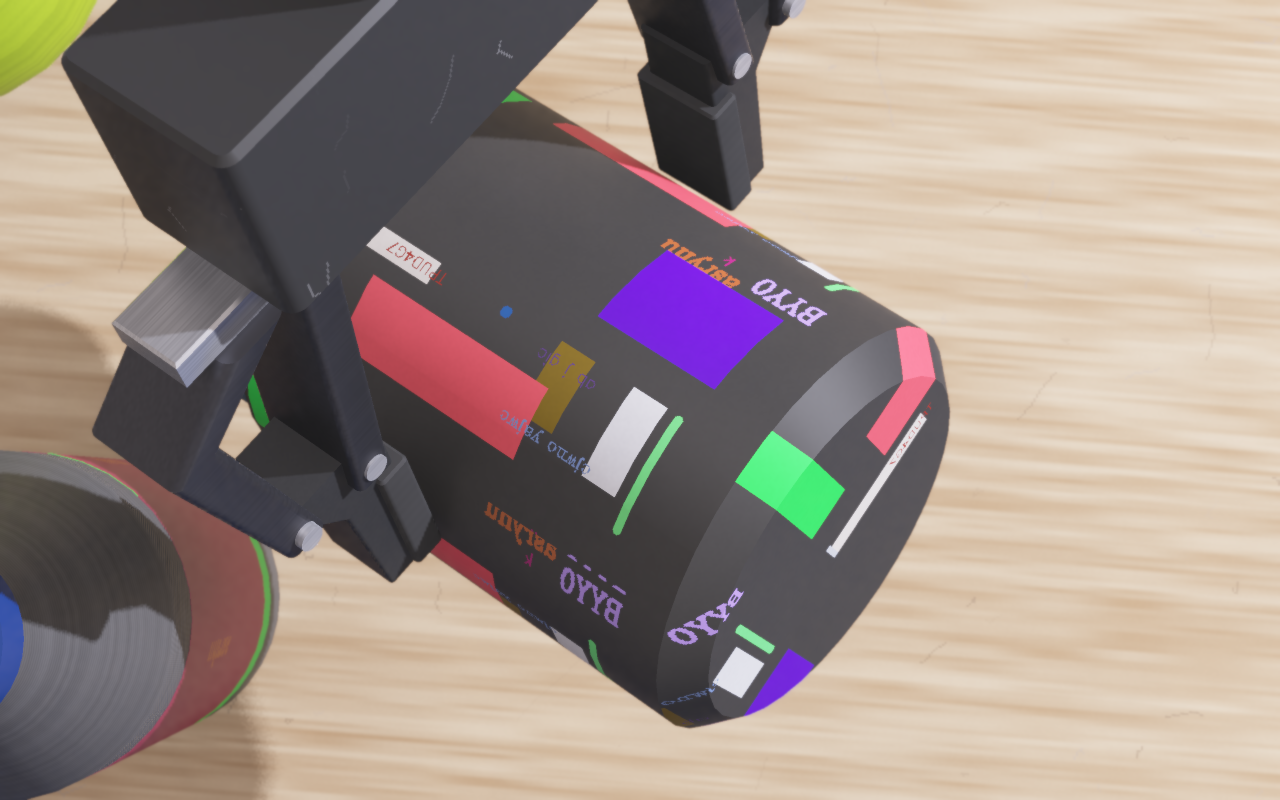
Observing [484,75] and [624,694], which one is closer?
[484,75]

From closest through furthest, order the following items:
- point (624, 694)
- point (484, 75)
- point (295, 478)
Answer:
point (484, 75), point (295, 478), point (624, 694)

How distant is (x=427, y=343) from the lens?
1.389 ft

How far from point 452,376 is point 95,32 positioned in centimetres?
10.7

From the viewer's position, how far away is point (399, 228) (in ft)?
1.410

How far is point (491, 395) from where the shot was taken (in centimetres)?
41.8

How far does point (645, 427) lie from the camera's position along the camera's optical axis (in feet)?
1.331

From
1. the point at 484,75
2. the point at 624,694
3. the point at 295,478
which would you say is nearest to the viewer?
the point at 484,75

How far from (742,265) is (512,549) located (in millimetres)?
60

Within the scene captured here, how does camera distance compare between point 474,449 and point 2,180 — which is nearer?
point 474,449

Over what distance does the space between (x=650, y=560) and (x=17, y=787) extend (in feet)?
0.377

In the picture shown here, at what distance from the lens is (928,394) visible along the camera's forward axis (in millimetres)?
430

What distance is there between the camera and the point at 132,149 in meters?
0.338

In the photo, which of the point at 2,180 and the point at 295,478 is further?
the point at 2,180

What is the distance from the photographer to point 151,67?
328 mm

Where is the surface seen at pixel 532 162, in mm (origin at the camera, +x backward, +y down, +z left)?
(-436, -40, 18)

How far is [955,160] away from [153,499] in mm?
201

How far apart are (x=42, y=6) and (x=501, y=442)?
16.4cm

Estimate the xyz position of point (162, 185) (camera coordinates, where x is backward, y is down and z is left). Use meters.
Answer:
(-0.341, -0.029, 0.063)

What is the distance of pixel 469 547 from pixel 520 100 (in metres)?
0.082

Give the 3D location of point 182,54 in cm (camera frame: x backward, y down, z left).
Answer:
(-32.8, -4.4, 5.8)

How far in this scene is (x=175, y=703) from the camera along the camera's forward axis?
45.9 cm

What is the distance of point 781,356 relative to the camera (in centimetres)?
40.7
